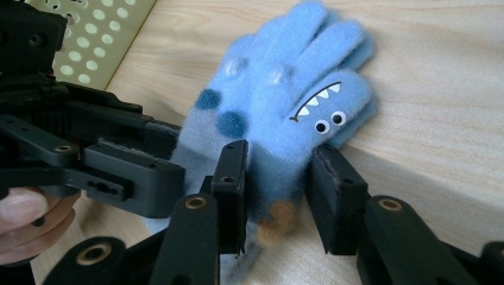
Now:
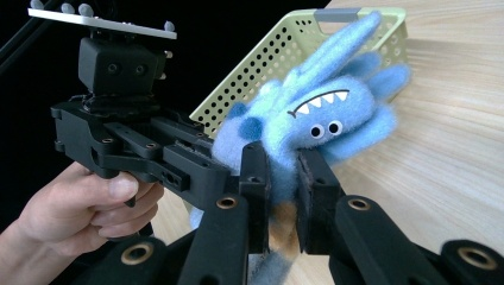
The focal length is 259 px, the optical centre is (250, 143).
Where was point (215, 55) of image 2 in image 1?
out of view
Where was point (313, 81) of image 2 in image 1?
moved
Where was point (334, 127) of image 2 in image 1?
moved
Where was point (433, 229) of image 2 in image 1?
[208, 27]
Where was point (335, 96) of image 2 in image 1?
moved
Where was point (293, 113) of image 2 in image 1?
moved
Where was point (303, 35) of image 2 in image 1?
out of view
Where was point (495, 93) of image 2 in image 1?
out of view
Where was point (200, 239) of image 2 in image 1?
on the gripper
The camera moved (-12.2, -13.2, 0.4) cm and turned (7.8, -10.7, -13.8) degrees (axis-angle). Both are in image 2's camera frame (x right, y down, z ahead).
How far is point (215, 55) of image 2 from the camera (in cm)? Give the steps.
In image 1: out of view, so can't triangulate
Estimated depth ≈ 91.6 cm
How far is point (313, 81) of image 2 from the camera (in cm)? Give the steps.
In image 1: it moved, so can't triangulate
Estimated depth ≈ 9.1 cm
